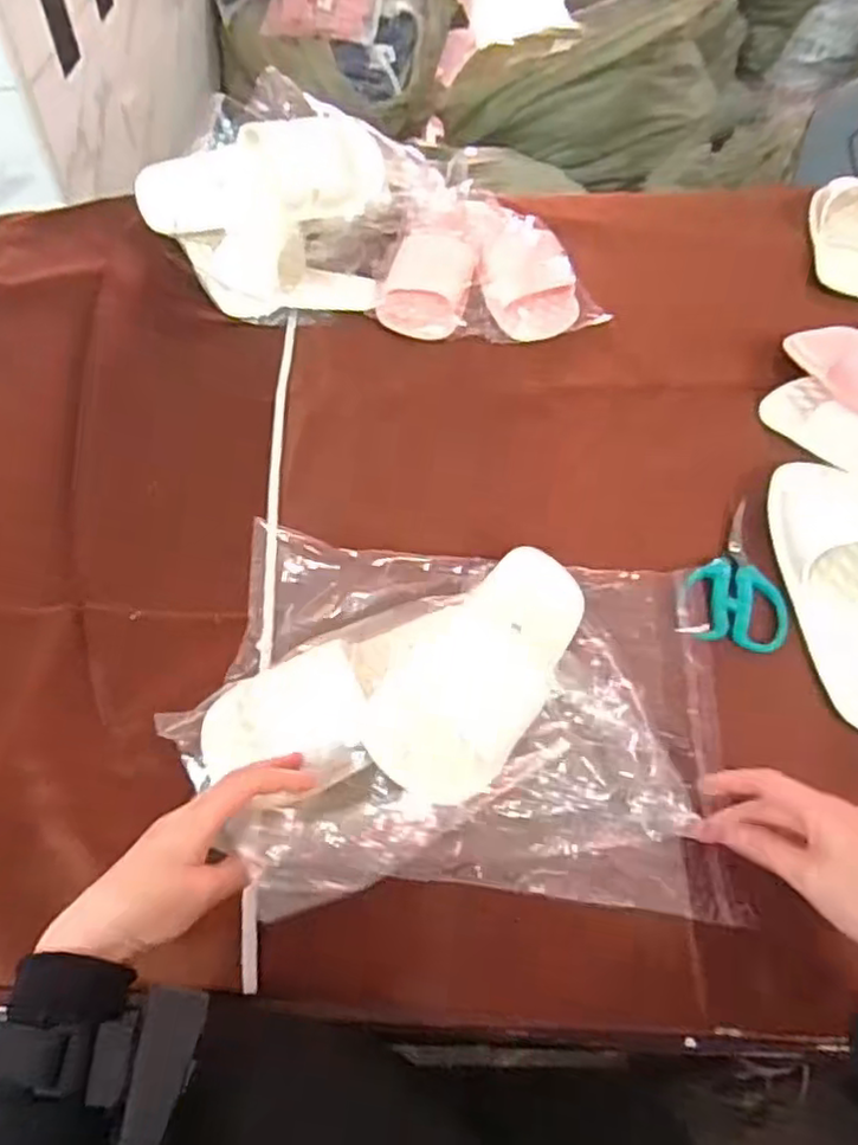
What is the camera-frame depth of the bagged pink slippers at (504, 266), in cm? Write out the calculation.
Edge pixels: (371, 314), (608, 314)
True size across the line of sight ≈ 27.0 cm
Size in pixels = 608 - 371 = 237 px
Focal length ≈ 760 px
Depth = focal length × true size / size in pixels = 760 × 27.0 / 237 = 86.6 cm
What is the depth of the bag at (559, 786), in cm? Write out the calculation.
Edge pixels: (156, 729), (718, 729)
True size across the line of sight ≈ 40.8 cm
Size in pixels = 718 - 156 = 562 px
Depth = focal length × true size / size in pixels = 760 × 40.8 / 562 = 55.2 cm
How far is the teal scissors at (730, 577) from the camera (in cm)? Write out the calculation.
Edge pixels: (742, 503), (742, 651)
True size across the line of sight ≈ 12.6 cm
Size in pixels = 651 - 503 = 148 px
Depth = focal length × true size / size in pixels = 760 × 12.6 / 148 = 64.7 cm
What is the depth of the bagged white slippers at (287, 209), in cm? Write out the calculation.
Edge pixels: (139, 172), (376, 303)
True size across the line of sight ≈ 30.9 cm
Size in pixels = √((376 - 139)² + (303 - 172)²) = 271 px
Depth = focal length × true size / size in pixels = 760 × 30.9 / 271 = 86.7 cm
